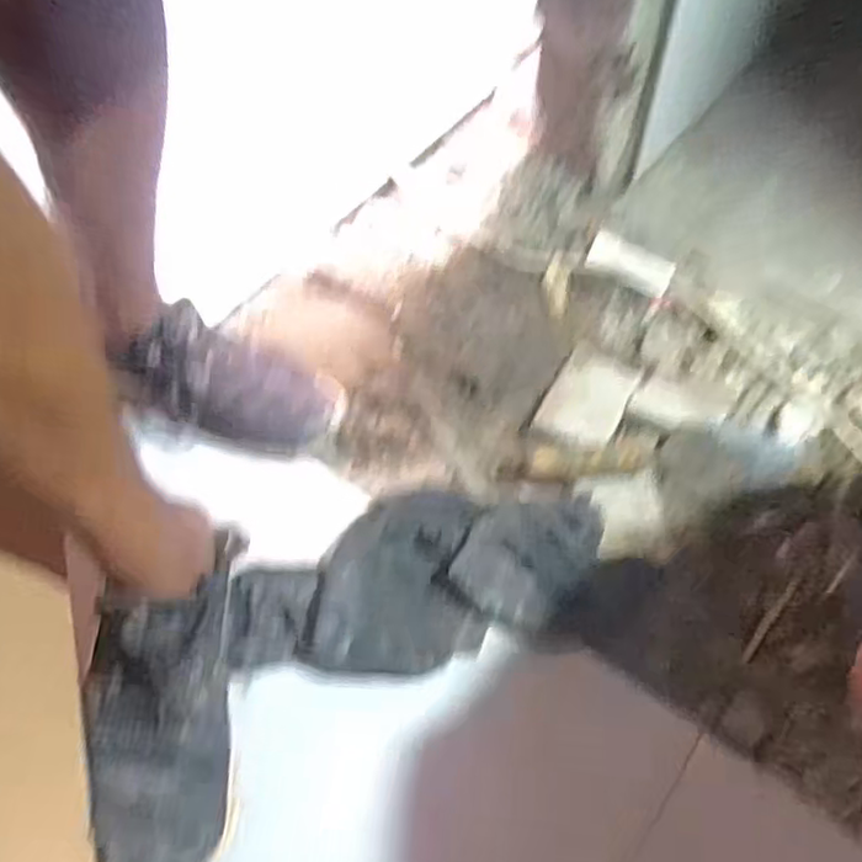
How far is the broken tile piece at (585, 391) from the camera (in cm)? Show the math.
Edges: (604, 356), (563, 439)
Real span ≈ 9.4 cm
Apparent span = sqrt((604 - 563)^2 + (439 - 356)^2) = 93 px
Focal length ≈ 790 px
Distance from the camera = focal length * real span / apparent span = 790 * 9.4 / 93 = 79.8 cm
